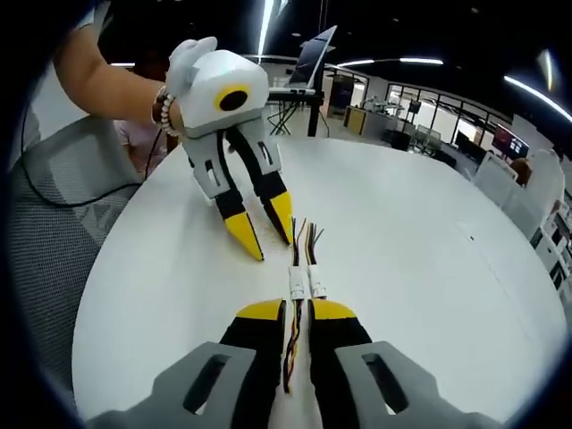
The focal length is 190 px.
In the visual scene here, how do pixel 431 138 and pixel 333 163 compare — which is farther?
pixel 431 138

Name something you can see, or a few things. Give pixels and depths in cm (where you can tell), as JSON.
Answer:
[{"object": "laptop", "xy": [317, 58], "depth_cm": 41.3}, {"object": "chair", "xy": [45, 250]}, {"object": "connectors", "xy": [298, 283], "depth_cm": 15.9}]

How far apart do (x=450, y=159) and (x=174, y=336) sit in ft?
16.251

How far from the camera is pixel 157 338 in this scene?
0.314 ft

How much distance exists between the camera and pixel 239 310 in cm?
13.3

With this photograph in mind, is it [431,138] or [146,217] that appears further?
[431,138]

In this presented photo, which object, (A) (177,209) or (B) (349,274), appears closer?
(B) (349,274)

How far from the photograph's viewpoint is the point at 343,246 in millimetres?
201

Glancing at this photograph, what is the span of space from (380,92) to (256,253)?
707.6 centimetres

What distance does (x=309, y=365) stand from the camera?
10.3cm

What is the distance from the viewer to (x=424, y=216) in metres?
0.274

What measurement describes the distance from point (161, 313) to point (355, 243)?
208 mm

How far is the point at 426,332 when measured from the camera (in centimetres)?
11.8

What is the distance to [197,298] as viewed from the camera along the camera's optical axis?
0.438 feet

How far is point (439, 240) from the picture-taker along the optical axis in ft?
0.744

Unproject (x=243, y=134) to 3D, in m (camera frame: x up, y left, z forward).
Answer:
(0.079, 0.047, 0.162)

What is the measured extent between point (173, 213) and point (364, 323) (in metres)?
0.247

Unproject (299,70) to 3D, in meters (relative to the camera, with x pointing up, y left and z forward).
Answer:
(0.575, -0.026, 0.569)
